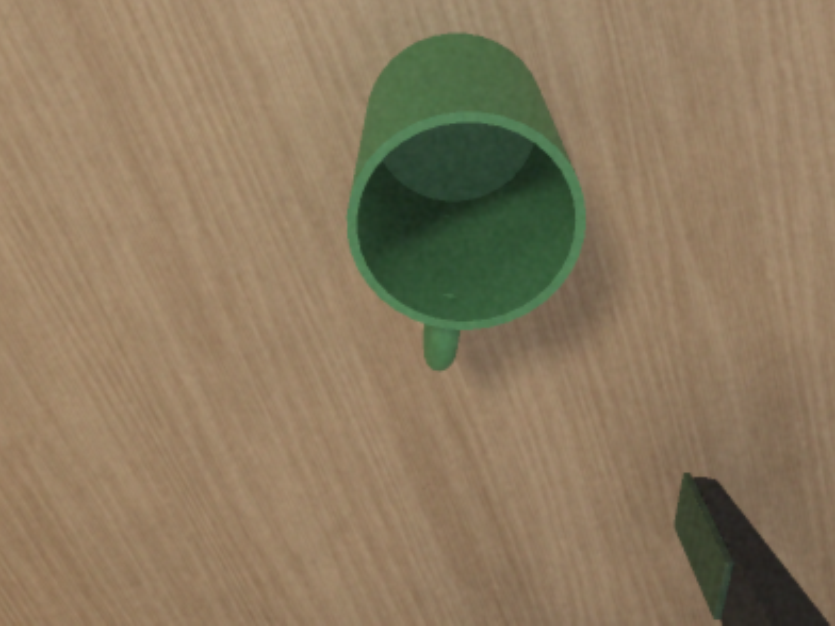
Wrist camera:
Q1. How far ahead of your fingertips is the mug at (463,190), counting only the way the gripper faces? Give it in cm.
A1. That'd be 24.6 cm.

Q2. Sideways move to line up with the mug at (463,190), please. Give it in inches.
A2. Estimate: 1.8 in to the right.

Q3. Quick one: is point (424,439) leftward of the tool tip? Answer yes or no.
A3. no

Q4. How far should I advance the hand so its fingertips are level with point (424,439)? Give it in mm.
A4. 251 mm ahead.

